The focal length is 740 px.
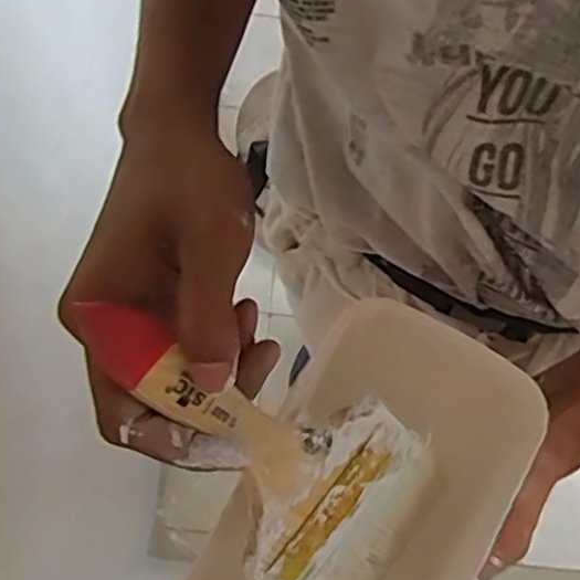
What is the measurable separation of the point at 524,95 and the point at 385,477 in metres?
0.175

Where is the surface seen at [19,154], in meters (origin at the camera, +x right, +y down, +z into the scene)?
(-0.299, -0.150, 0.830)

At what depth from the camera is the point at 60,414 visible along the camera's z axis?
97.3cm

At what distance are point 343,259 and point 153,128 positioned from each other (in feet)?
0.661

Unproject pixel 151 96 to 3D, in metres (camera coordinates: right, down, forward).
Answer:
(-0.058, -0.082, 0.317)

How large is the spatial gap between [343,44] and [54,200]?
67.1 centimetres

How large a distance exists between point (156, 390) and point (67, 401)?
0.768m

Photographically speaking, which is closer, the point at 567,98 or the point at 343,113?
the point at 567,98

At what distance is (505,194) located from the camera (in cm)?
29.5

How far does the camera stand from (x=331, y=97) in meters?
0.393

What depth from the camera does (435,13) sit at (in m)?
0.240

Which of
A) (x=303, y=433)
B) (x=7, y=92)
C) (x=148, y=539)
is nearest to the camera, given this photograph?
(x=303, y=433)

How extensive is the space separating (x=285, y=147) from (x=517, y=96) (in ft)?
0.574

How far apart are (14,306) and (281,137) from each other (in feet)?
1.730

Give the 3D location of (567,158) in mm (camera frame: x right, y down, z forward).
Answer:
(110, -52, 291)

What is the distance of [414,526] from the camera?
0.355 meters

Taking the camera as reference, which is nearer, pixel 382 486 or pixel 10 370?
pixel 382 486

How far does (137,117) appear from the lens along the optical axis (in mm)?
315

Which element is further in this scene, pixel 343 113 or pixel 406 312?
pixel 343 113

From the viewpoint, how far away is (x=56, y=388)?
93.8cm

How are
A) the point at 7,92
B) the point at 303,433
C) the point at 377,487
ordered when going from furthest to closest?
the point at 7,92
the point at 377,487
the point at 303,433

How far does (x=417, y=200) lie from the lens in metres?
0.351

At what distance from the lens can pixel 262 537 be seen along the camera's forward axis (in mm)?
300
